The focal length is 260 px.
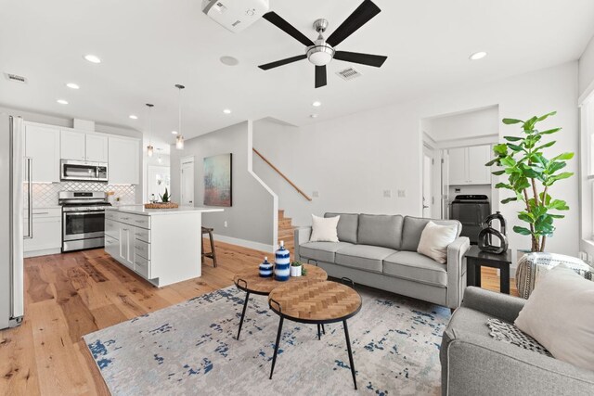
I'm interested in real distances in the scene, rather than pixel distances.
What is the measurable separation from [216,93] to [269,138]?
283 centimetres

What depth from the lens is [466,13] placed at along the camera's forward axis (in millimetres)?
2234

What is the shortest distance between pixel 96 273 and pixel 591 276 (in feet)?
17.3

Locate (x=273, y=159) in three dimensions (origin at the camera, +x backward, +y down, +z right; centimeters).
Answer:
(-671, -99, -62)

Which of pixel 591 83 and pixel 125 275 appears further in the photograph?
pixel 125 275

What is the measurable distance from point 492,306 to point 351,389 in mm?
974

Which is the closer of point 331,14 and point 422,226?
point 331,14

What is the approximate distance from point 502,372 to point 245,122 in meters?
5.37

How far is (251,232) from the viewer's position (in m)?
5.36

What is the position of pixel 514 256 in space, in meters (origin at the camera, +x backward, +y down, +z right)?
(-3.49, 0.79, 2.95)

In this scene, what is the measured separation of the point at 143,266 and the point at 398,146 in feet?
14.0

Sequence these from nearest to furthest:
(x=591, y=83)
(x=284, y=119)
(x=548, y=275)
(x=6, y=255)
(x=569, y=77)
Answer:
(x=548, y=275) < (x=6, y=255) < (x=591, y=83) < (x=569, y=77) < (x=284, y=119)

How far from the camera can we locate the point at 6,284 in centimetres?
211

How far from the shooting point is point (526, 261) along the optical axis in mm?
2482

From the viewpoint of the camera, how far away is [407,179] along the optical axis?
436cm

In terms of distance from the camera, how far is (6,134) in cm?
212

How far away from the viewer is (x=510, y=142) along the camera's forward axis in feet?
11.6

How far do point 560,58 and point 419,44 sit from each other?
5.97ft

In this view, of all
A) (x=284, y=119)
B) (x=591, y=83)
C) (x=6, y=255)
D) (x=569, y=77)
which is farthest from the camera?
(x=284, y=119)

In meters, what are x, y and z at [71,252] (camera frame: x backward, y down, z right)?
(-4.86, 1.04, -4.28)

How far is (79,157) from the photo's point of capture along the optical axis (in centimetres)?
513

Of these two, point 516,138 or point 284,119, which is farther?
point 284,119

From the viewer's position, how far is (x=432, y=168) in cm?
549
